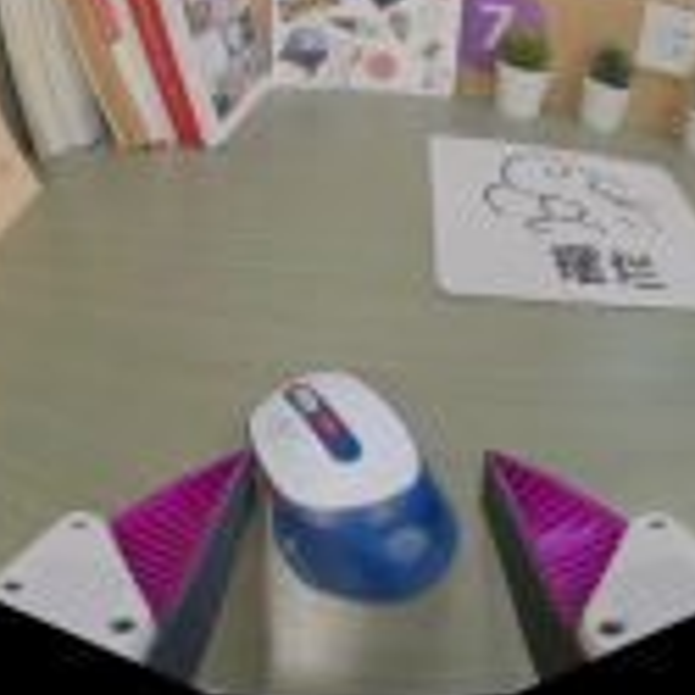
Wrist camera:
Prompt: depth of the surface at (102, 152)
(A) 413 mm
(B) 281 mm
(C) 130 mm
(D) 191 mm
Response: (A)

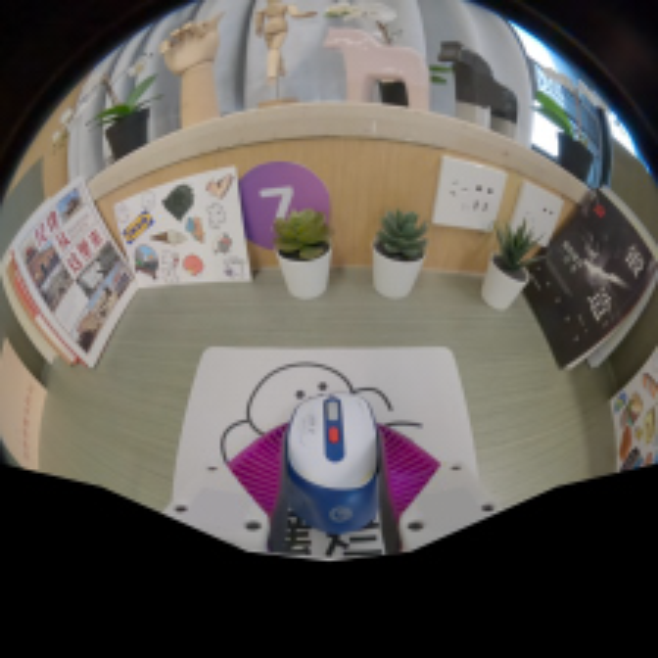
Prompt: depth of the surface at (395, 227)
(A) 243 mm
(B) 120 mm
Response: (A)

